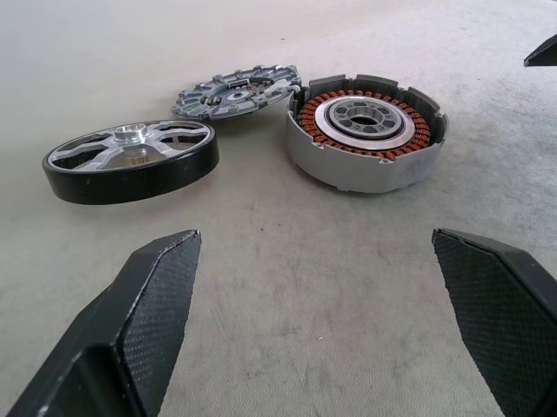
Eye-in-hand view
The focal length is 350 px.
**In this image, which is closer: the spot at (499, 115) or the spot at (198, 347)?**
The spot at (198, 347) is in front.

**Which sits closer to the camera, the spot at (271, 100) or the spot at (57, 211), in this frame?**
Pretty sure it's the spot at (57, 211).

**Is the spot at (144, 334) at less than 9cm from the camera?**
Yes.

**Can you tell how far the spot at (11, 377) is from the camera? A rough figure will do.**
Maybe 11cm.

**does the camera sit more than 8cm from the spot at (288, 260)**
Yes.

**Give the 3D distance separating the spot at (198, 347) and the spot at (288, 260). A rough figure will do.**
It comes to 5cm.

